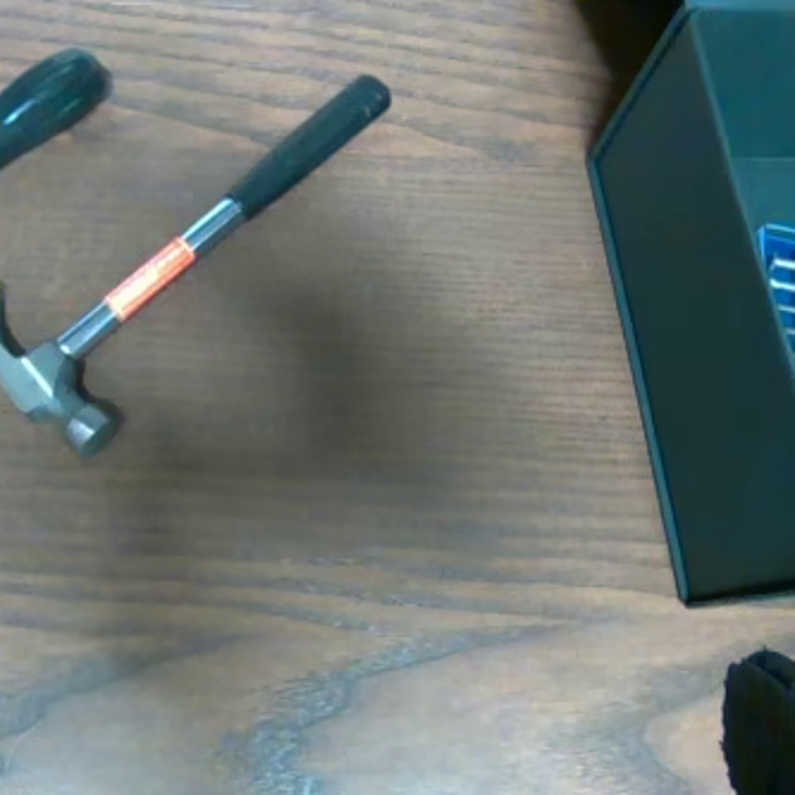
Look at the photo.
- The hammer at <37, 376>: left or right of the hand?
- left
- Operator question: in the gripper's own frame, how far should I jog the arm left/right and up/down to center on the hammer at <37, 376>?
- left 3.9 in; down 1.0 in
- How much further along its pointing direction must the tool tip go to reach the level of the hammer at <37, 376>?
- 6.2 in
